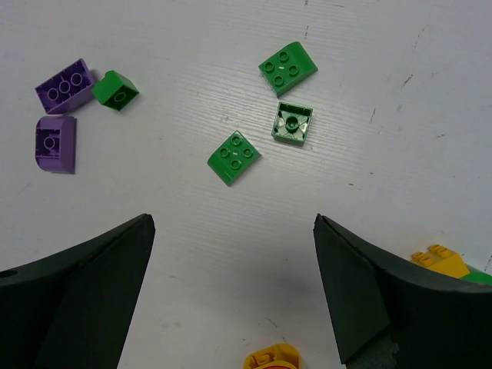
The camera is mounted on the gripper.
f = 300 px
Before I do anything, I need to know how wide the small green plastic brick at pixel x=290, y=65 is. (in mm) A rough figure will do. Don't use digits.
forty-five millimetres
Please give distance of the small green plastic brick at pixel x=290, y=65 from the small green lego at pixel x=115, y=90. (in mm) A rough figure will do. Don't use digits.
one hundred seventy-three millimetres
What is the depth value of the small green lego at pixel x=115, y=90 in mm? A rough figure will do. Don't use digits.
two hundred ninety-seven millimetres
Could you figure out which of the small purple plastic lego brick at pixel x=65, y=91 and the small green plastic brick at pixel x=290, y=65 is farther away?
the small purple plastic lego brick
